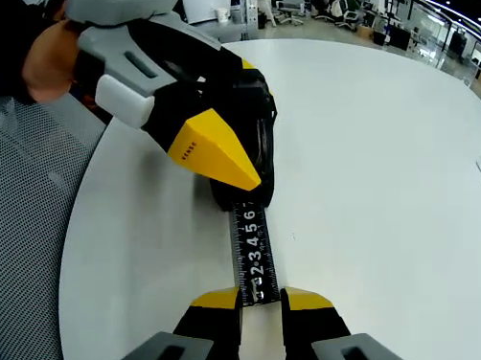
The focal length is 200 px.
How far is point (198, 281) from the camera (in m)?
0.129
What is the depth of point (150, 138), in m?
0.213
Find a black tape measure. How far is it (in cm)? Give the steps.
Position in the image: (253, 259)
Endpoints: (233, 256), (270, 249)
Span in the image = sqrt((270 - 233)^2 + (256 - 249)^2) = 38 px
Actual span ≈ 2.4 cm
Depth = focal length * actual span / span in the image = 200 * 2.4 / 38 = 12.6 cm
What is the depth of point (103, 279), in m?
0.127
